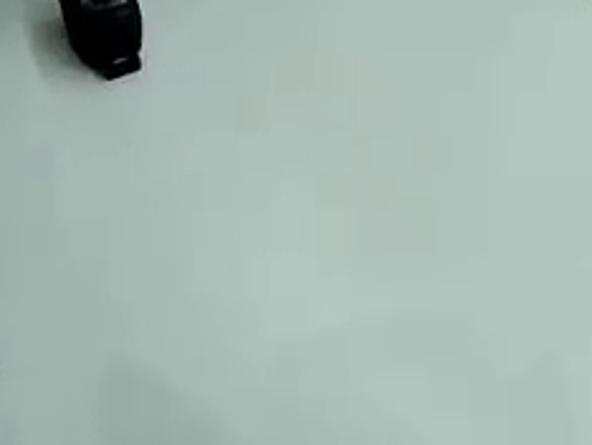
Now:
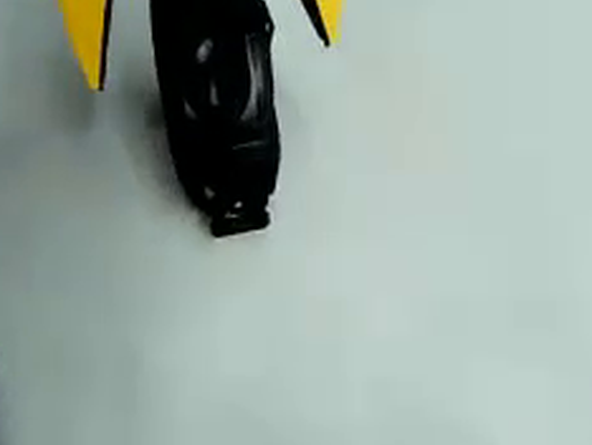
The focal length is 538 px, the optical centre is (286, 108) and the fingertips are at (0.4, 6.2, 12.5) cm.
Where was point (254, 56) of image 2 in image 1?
out of view
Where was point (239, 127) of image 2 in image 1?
[114, 6]
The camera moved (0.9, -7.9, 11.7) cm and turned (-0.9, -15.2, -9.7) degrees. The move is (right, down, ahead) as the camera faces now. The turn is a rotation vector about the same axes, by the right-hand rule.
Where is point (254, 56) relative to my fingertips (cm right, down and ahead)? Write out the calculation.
In image 1: out of view, so can't triangulate
Estimated depth ~ 20.1 cm
Right of the camera = (x - centre x) * depth / focal length = (254 - 286) * 20.1 / 538 = -1.2 cm
Down from the camera = (y - centre y) * depth / focal length = (56 - 108) * 20.1 / 538 = -1.9 cm
Offset = (right, down, depth) - fingertips = (-1.2, -1.9, 20.1) - (0.4, 6.2, 12.5) = (-1.6, -8.1, 7.6) cm
If I closed now, would that point be between the fingertips? no
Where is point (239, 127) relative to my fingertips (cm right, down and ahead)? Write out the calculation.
In image 1: (114, 6)
Lens distortion: too large to triangulate
Estimated depth ~ 20.2 cm
Right of the camera = (x - centre x) * depth / focal length = (239 - 286) * 20.2 / 538 = -1.8 cm
Down from the camera = (y - centre y) * depth / focal length = (127 - 108) * 20.2 / 538 = 0.7 cm
Offset = (right, down, depth) - fingertips = (-1.8, 0.7, 20.2) - (0.4, 6.2, 12.5) = (-2.2, -5.5, 7.7) cm
If I closed now, would that point be between the fingertips? no
